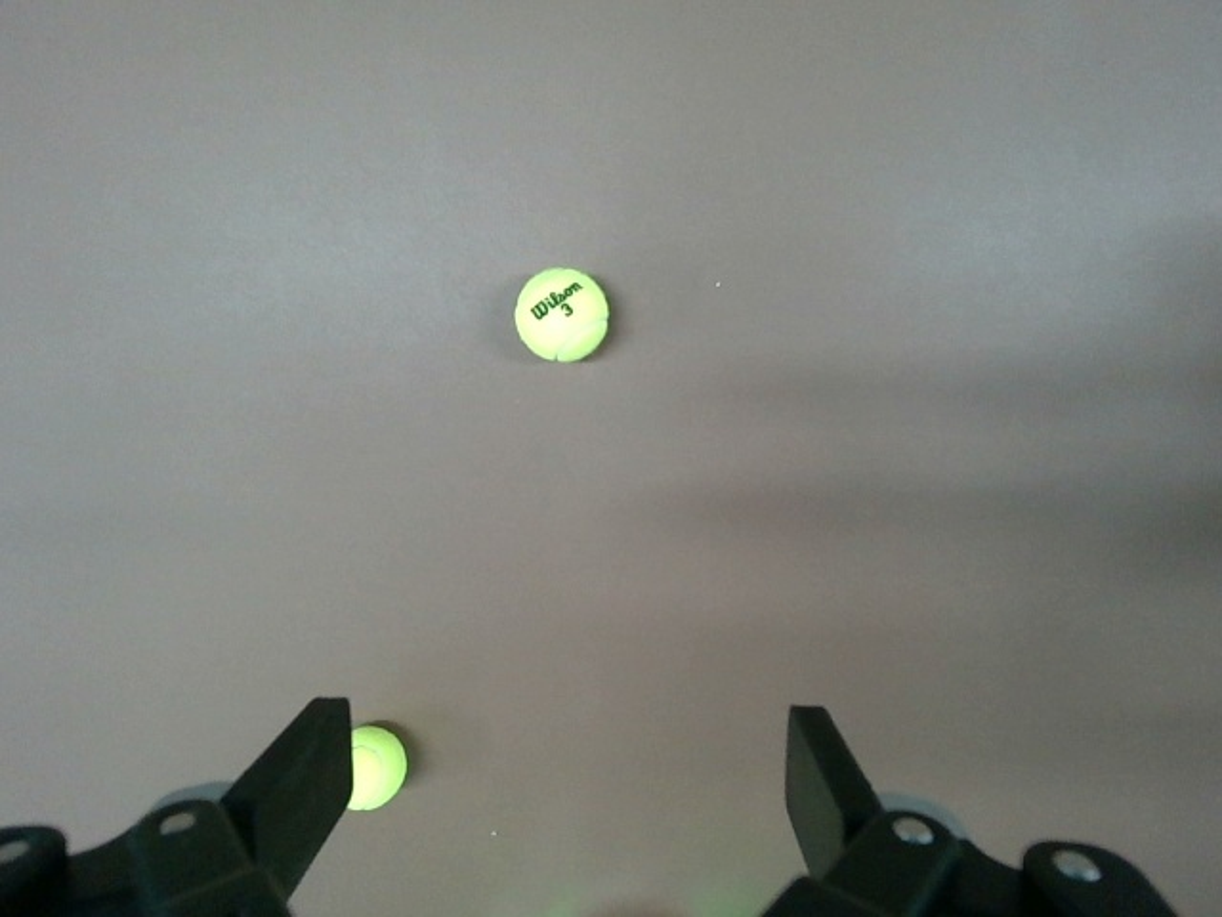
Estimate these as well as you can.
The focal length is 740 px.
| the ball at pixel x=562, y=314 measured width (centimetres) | 7 |
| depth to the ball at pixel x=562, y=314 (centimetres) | 52 |
